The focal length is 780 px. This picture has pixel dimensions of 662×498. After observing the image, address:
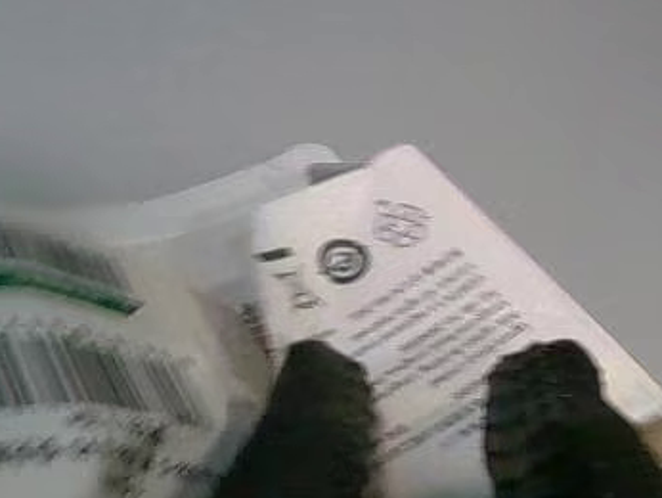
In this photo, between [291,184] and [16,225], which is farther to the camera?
[291,184]

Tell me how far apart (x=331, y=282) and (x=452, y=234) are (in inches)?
0.86

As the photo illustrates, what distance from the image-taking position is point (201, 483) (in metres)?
0.089

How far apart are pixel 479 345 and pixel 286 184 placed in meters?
0.055

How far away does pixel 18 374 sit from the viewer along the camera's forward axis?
0.272 ft

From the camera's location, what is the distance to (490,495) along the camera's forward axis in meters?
0.094

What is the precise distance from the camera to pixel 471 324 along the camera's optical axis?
11.2cm

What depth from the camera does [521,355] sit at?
91 mm

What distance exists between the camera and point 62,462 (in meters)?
0.077

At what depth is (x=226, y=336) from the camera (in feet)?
0.362

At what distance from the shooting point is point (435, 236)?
0.124 meters

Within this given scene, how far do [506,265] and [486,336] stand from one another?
16 millimetres

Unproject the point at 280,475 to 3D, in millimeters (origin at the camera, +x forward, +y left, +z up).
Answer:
(69, 5, -20)

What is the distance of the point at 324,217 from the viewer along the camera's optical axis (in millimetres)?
127

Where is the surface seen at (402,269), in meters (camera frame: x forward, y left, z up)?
(0.119, -0.011, -0.003)

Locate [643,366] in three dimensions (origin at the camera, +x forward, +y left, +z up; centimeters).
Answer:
(12.0, -5.0, -1.9)

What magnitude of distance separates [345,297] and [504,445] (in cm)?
3.9

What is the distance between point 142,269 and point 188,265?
1.9cm

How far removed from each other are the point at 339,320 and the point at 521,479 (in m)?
0.043

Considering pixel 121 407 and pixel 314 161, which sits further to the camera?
pixel 314 161

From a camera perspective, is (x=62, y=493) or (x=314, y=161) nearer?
(x=62, y=493)
